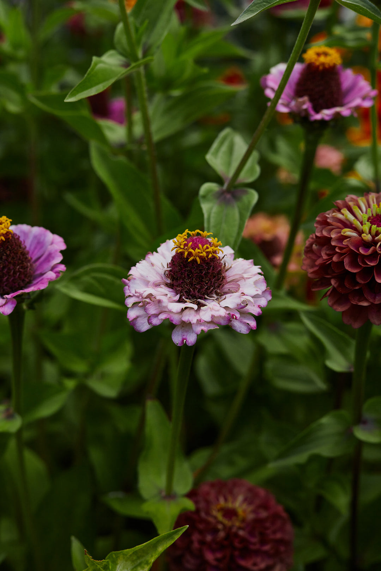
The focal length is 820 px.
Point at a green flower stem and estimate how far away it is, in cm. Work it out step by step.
Pixel: (302, 195)
Edge pixels: (280, 288), (316, 121)
Span in pixels = sqrt((316 - 280)**2 + (288 - 121)**2) = 171 px
Physical span ~ 8.7 cm
Distance from the camera = focal length * physical span / span in pixels = 820 * 8.7 / 171 = 41.7 cm
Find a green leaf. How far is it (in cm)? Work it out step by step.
Pixel: (127, 193)
Edge pixels: (95, 143), (148, 248)
Span in pixels = sqrt((148 - 95)**2 + (248 - 143)**2) = 118 px
Physical span ~ 6.2 cm
Distance from the camera = focal length * physical span / span in pixels = 820 * 6.2 / 118 = 43.1 cm
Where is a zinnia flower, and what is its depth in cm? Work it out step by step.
Pixel: (194, 289)
Edge pixels: (124, 289), (270, 291)
Span in pixels = sqrt((270 - 124)**2 + (291 - 289)**2) = 146 px
Physical span ~ 5.7 cm
Distance from the camera = focal length * physical span / span in pixels = 820 * 5.7 / 146 = 32.0 cm
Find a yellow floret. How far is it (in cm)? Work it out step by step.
Pixel: (199, 248)
Edge pixels: (173, 243), (222, 250)
Span in pixels = sqrt((222 - 173)**2 + (250 - 243)**2) = 49 px
Physical span ~ 2.0 cm
Distance from the camera = focal length * physical span / span in pixels = 820 * 2.0 / 49 = 33.5 cm
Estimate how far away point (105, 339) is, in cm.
46.6
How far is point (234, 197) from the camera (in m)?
0.382
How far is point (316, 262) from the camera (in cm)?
34.0
